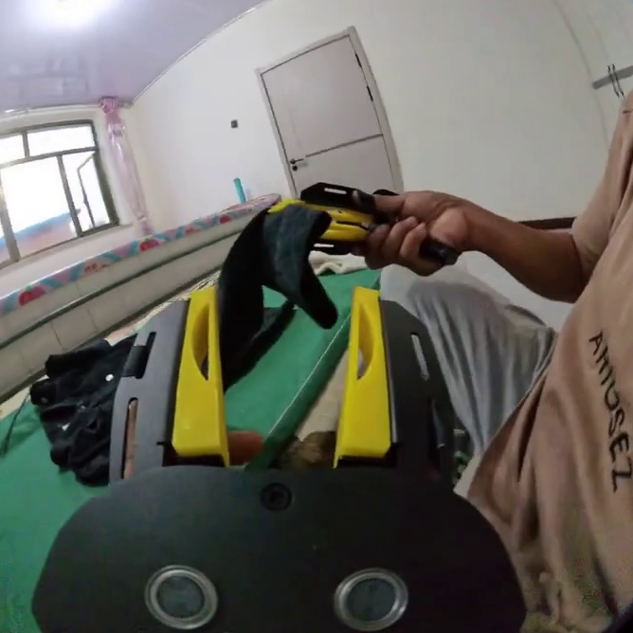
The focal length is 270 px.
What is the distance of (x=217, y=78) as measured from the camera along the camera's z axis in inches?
83.32

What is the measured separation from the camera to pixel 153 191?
10.288ft

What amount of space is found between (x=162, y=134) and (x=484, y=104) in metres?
3.762

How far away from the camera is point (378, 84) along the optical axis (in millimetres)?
1727

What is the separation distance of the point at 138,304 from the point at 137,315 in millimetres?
105

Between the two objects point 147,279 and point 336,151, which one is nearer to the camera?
point 147,279

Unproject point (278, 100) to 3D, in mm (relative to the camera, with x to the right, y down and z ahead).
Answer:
(-328, -2129, 2085)

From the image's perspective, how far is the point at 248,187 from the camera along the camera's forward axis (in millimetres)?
2677

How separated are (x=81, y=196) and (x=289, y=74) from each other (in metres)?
2.910

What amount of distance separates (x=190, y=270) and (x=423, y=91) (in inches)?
93.56

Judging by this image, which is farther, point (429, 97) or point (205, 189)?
point (205, 189)

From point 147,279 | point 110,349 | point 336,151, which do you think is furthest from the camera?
point 336,151

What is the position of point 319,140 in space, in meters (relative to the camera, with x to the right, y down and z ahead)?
(0.068, -1.646, 2.179)

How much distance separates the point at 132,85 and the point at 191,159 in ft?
5.309

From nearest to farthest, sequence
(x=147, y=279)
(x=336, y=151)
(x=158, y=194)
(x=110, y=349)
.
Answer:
(x=110, y=349) → (x=147, y=279) → (x=336, y=151) → (x=158, y=194)

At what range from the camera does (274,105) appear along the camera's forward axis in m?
2.121

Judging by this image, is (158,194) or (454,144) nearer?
(454,144)

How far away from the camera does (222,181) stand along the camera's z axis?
275.0 cm

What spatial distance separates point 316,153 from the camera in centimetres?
225.6

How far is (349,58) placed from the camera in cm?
166.6

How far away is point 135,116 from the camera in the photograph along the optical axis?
2.656 meters

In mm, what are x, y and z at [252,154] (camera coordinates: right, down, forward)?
(-659, -1737, 2481)

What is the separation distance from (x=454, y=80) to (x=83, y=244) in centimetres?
424.5
